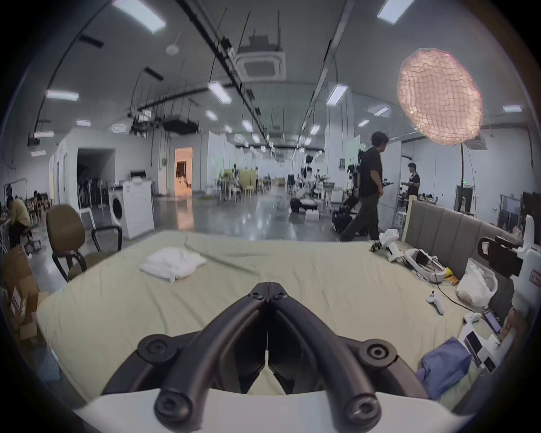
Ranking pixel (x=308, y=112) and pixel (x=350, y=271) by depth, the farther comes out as pixel (x=308, y=112).
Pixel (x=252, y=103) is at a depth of twenty feet.
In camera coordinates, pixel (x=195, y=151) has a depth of twenty-one feet.
